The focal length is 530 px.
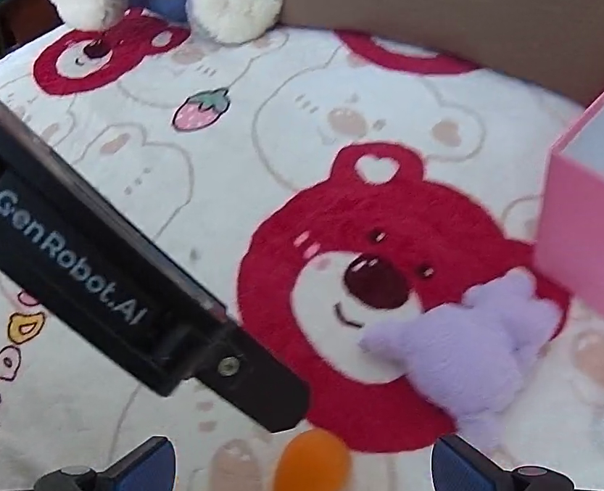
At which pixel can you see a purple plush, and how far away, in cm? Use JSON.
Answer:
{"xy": [474, 352], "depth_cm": 29.4}

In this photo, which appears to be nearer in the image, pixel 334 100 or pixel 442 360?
pixel 442 360

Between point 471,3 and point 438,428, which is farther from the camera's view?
point 471,3

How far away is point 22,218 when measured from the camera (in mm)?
82

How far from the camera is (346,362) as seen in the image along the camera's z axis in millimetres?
340

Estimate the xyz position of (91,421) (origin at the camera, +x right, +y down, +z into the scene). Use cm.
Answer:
(-14.2, 11.5, 32.9)

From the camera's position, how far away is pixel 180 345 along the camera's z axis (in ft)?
0.324

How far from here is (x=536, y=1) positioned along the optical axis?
426 millimetres

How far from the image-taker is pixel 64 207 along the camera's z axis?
0.275ft

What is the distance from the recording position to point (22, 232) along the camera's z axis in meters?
0.082

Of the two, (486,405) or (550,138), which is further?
(550,138)

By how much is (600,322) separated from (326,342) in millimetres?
190

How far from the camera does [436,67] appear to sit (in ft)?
1.765

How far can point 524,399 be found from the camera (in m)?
0.303

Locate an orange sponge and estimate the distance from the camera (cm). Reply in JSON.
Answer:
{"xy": [311, 471], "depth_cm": 27.0}

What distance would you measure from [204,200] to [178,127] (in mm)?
134

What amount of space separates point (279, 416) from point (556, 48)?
1.457 ft

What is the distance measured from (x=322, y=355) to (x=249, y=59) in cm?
41.9

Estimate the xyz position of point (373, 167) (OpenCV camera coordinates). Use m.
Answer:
(0.061, -0.067, 0.460)
